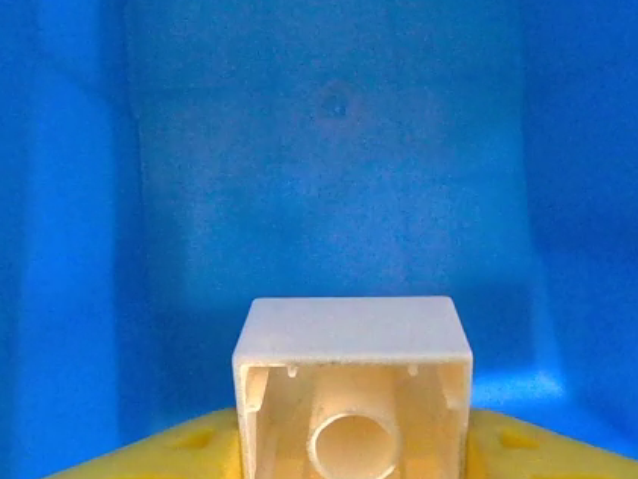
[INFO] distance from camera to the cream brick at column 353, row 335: 8.8 cm.
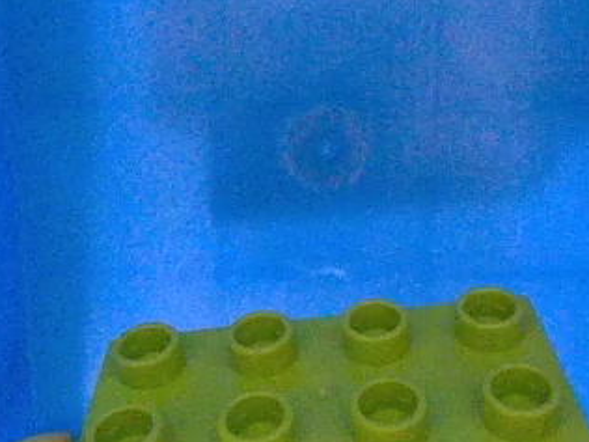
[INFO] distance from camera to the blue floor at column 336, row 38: 13.9 cm.
